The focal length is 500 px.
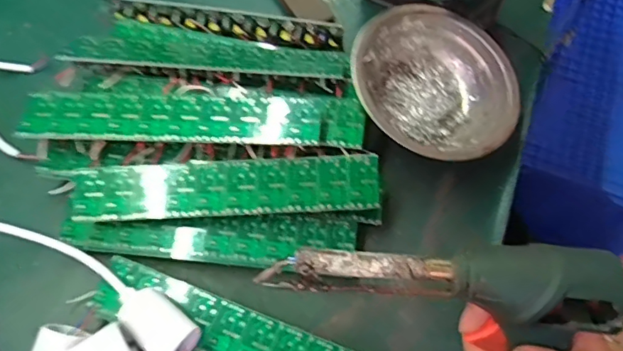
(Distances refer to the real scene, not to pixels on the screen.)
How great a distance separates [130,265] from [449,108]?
0.870 feet

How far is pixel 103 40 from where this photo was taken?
0.39 metres

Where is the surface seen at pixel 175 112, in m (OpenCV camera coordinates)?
(-0.092, -0.044, 0.350)

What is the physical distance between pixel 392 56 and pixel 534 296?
22.6cm

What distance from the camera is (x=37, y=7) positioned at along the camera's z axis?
46.8cm

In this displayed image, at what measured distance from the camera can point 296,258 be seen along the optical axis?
0.897ft

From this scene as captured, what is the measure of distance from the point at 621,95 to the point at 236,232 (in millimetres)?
902

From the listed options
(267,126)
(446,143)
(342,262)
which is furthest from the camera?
(446,143)

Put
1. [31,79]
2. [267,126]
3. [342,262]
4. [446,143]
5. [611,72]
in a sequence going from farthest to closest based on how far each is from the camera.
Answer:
1. [611,72]
2. [31,79]
3. [446,143]
4. [267,126]
5. [342,262]

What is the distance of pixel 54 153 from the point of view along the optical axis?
371mm

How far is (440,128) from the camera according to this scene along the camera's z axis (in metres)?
0.39

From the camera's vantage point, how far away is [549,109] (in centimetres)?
92.7

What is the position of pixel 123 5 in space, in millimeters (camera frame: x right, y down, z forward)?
(-155, -142, 420)

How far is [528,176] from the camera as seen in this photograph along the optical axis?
0.90 m

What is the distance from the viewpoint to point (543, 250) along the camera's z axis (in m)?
0.26

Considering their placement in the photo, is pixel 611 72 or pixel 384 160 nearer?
pixel 384 160

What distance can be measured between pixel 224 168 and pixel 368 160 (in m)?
0.10

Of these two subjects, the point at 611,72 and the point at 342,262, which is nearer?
the point at 342,262

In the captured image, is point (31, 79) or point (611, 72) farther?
point (611, 72)

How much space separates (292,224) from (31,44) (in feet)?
0.94

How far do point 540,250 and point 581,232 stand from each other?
813 mm

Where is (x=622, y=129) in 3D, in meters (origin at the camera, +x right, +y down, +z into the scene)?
(0.587, -0.086, 0.910)

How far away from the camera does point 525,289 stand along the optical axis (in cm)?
25.2
